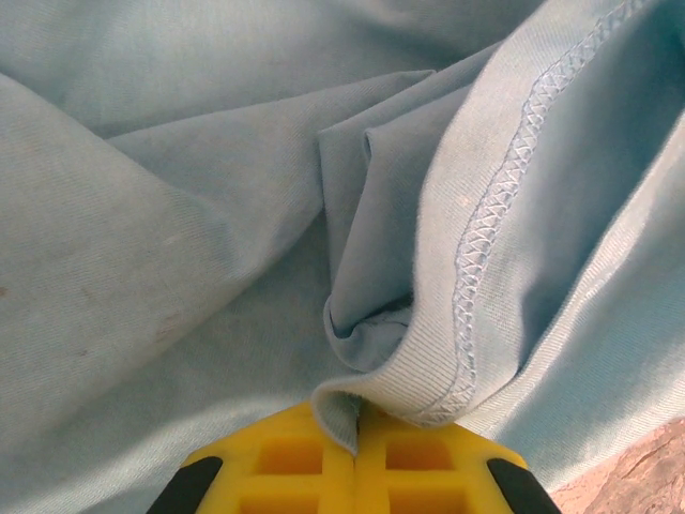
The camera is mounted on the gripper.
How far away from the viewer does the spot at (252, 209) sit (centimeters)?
Roughly 10.3 centimeters.
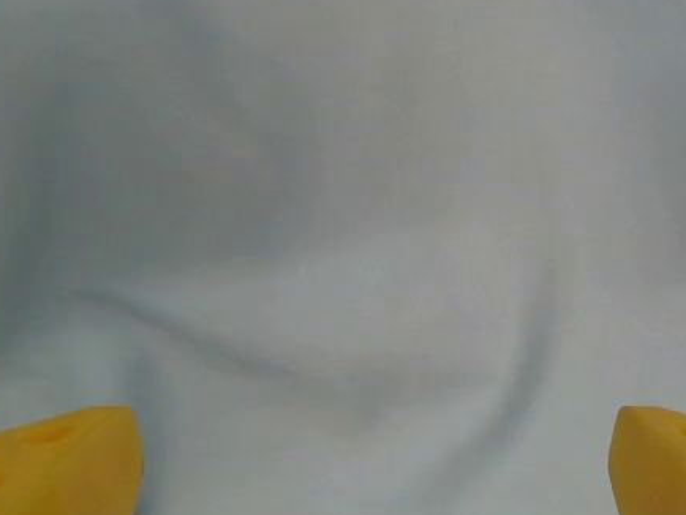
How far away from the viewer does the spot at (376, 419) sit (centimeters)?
Roughly 20.6 centimeters.
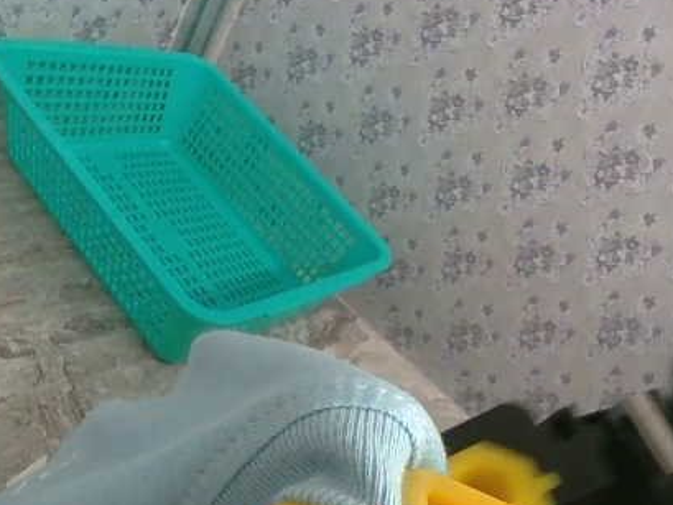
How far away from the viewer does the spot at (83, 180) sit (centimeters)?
Roughly 50.9 centimeters.
